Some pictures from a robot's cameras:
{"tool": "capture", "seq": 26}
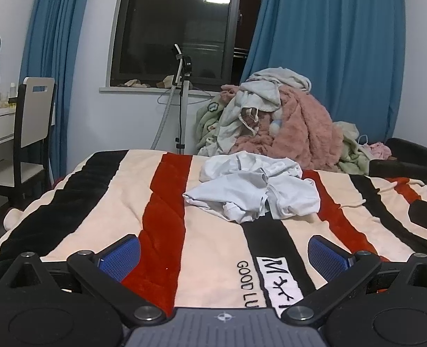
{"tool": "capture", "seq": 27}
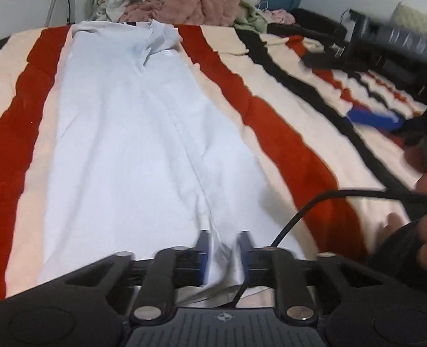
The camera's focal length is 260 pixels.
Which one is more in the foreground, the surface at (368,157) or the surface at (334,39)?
the surface at (368,157)
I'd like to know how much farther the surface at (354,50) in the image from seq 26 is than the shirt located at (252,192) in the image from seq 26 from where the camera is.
~1.14 m
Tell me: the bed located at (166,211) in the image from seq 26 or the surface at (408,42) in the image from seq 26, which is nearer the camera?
the bed located at (166,211) in the image from seq 26
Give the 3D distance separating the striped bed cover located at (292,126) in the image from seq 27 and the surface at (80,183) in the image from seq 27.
~0.32 m
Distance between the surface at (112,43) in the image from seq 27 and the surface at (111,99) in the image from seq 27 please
~0.24 m
